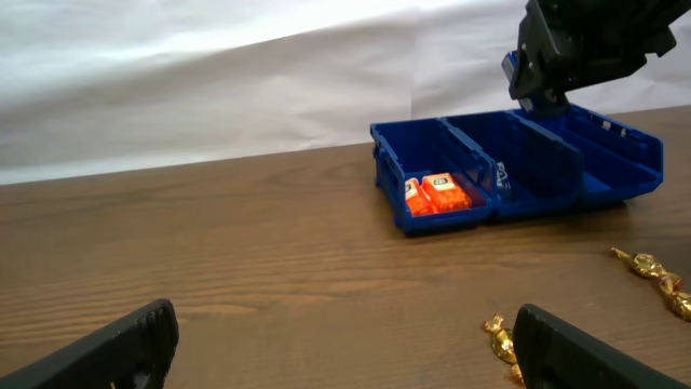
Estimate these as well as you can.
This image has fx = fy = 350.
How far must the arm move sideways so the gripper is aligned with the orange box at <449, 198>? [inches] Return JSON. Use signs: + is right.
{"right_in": 4.3}
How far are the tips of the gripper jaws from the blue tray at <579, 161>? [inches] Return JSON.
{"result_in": 15.4}
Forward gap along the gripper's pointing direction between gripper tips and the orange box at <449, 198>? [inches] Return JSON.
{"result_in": 11.5}
